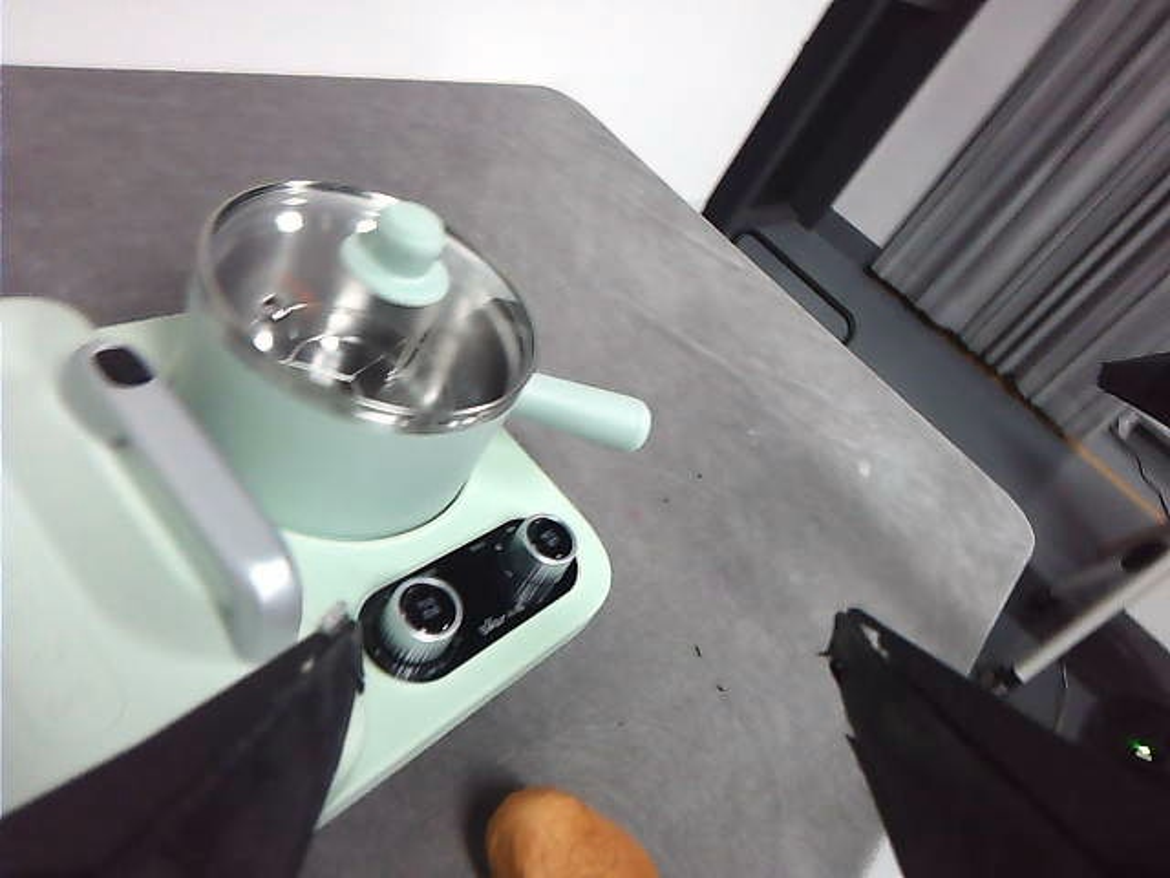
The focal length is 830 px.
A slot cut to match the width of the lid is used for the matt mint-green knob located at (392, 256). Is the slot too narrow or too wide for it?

too wide

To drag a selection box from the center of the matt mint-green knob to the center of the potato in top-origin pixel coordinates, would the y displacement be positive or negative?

positive

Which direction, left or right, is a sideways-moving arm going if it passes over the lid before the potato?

right

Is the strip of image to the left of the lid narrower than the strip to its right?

yes

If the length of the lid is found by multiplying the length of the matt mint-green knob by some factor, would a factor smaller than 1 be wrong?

yes

